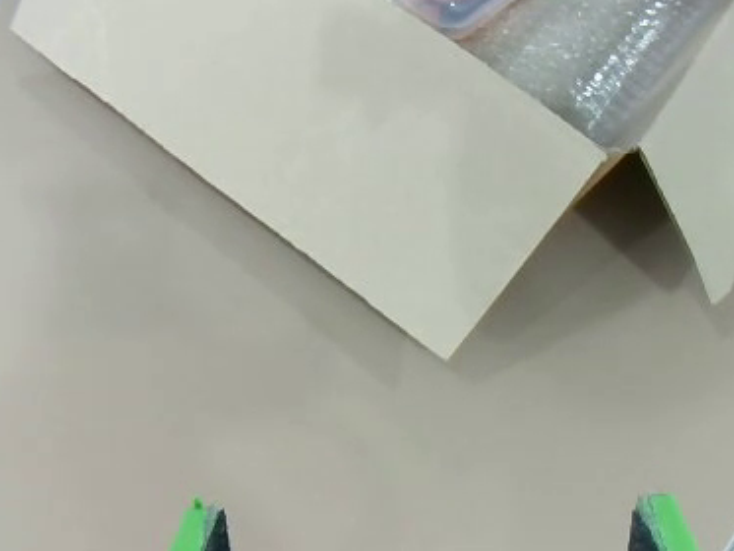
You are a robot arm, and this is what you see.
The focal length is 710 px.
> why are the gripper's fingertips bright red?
they're not red, they're green
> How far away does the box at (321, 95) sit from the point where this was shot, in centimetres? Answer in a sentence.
The depth is 34.4 centimeters.
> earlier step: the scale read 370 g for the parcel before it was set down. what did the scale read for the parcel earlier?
370 g
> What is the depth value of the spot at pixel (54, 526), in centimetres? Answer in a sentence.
I'd say 35.5 centimeters.
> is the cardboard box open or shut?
the box is open, with its flaps spread outwards.
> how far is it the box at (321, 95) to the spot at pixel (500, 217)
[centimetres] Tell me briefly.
About 10.5 centimeters.
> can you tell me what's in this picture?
an open cardboard box with its flaps out sits on a plain pale surface, with clear shiny plastic inside it and two green gripper tips at the bottom edge.
